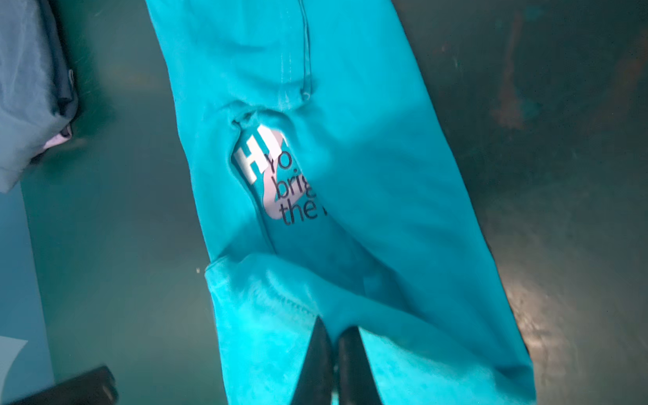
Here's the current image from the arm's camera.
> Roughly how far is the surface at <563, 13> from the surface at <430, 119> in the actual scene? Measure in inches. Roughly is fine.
3 inches
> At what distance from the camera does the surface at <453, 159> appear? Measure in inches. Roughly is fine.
6 inches
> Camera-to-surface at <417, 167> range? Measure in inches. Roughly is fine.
6 inches
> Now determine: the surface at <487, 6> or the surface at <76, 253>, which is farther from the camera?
the surface at <76, 253>
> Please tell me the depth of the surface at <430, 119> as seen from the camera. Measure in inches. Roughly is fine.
6 inches
